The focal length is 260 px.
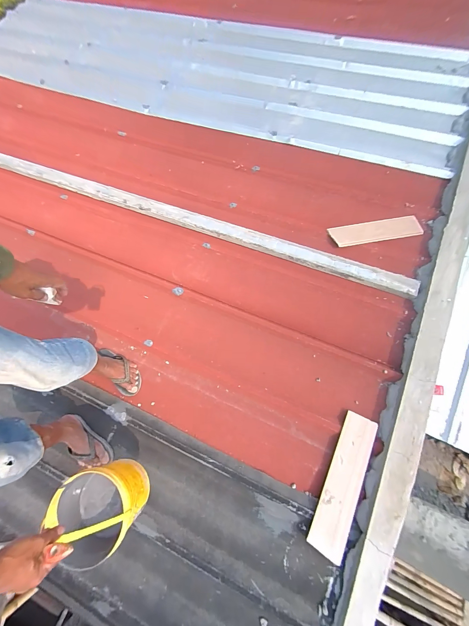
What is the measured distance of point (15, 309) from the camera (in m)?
1.141

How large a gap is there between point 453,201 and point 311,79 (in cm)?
130.1

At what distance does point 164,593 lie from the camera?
79.6 cm

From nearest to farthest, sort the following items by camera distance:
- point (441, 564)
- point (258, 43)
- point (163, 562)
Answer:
point (163, 562) < point (441, 564) < point (258, 43)

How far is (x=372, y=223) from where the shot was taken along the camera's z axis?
1.228 m

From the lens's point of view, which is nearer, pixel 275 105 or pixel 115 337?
pixel 115 337

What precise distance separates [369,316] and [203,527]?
0.974 m

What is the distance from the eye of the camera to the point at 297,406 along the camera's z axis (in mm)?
976

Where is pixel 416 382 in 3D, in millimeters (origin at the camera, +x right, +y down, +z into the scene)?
(637, 242, 923)

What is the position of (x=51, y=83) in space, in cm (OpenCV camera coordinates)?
(-123.2, -155.0, 177.9)

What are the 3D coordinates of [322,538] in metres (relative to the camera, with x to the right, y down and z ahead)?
(0.263, 0.679, 0.792)

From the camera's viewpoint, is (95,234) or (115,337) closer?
(115,337)

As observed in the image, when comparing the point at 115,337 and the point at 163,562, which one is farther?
the point at 115,337

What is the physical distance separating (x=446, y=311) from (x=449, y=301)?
4.6 cm

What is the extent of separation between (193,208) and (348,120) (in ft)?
3.452

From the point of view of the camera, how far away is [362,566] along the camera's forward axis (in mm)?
760

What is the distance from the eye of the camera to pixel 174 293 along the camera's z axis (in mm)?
1159

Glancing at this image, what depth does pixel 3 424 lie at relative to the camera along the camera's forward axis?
0.641 meters

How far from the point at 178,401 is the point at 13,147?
1860mm

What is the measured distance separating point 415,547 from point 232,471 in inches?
46.76

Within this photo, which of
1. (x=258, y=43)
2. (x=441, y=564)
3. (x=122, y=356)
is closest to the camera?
(x=122, y=356)

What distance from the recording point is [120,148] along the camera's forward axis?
1516mm

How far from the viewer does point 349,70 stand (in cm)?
171.3
